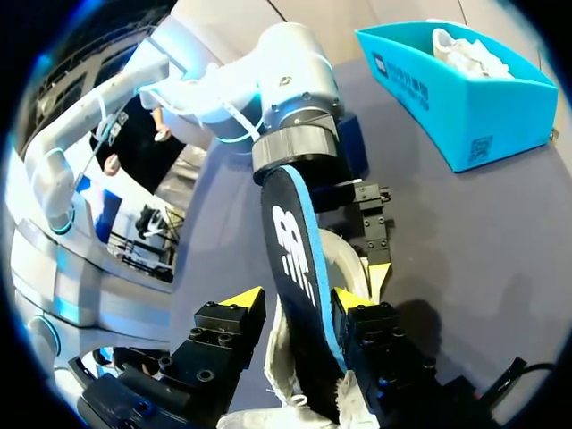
Given the spot at pixel (257, 79) and the spot at pixel (194, 88), return the one farther from the camera.
spot at pixel (194, 88)

Quick one: the spot at pixel (408, 170) nearer the lens than the spot at pixel (343, 249)? Reply YES or NO.
NO

which one is more distant the spot at pixel (323, 223) or the spot at pixel (339, 97)
spot at pixel (323, 223)

